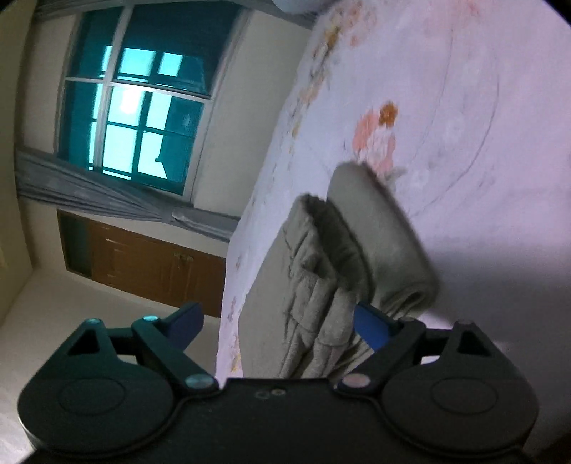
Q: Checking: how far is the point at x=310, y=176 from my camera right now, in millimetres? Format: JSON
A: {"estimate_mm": 451}
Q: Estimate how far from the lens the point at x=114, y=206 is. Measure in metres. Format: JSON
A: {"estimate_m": 1.824}
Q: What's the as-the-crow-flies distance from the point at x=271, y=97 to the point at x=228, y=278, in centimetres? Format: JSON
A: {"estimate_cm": 121.4}
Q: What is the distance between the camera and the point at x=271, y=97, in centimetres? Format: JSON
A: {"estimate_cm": 160.4}
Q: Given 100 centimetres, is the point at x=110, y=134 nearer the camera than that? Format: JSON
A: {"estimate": false}
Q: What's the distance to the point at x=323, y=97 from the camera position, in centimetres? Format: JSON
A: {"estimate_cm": 49.7}
